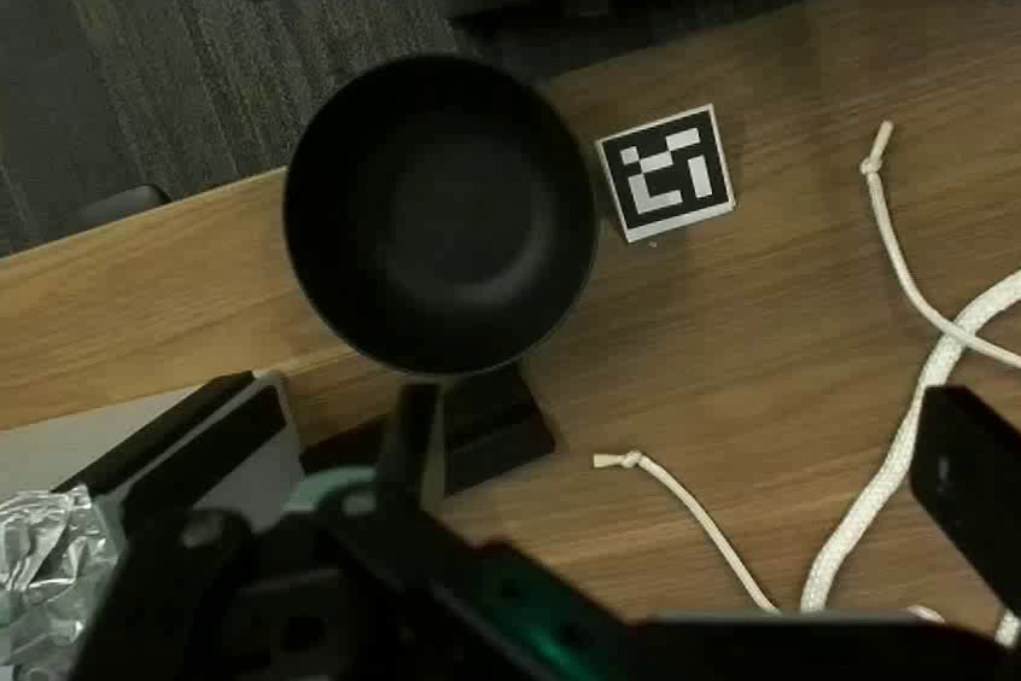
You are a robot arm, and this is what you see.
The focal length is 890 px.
The width of the black pan at <439, 193> is 17.1 cm.
